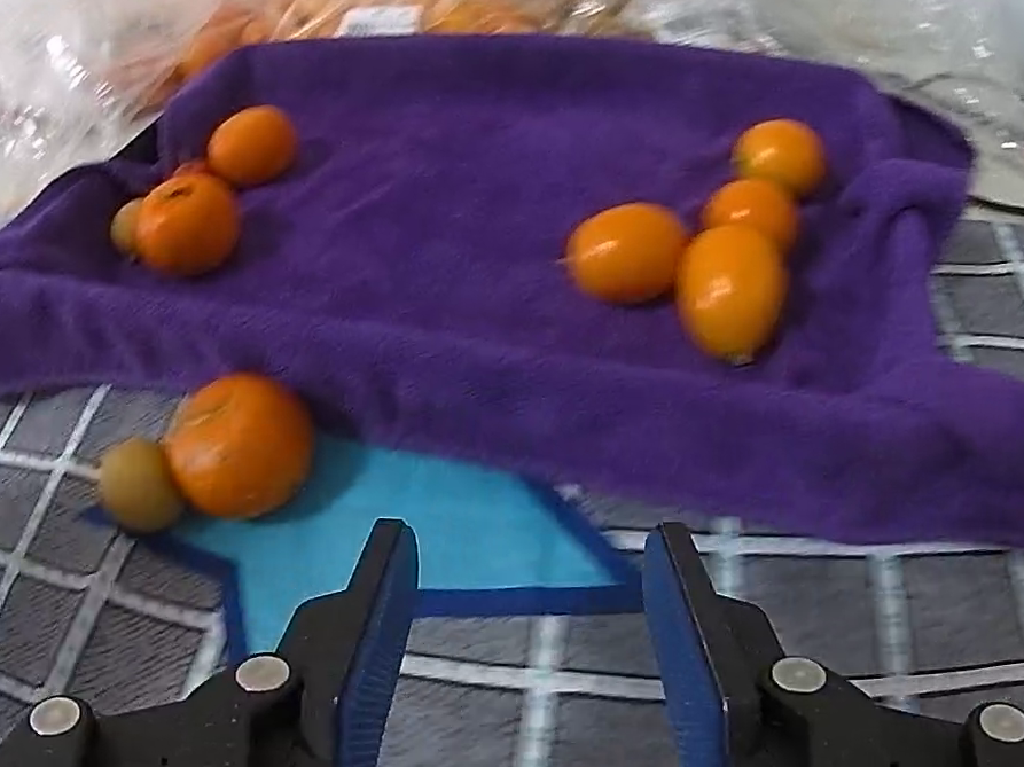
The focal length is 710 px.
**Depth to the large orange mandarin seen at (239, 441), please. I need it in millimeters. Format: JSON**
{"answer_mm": 171}

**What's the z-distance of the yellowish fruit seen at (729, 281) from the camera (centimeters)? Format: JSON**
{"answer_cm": 19.6}

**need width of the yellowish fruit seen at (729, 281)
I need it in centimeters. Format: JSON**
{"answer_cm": 3.2}

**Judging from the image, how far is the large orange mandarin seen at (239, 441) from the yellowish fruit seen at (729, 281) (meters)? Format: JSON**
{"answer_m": 0.142}

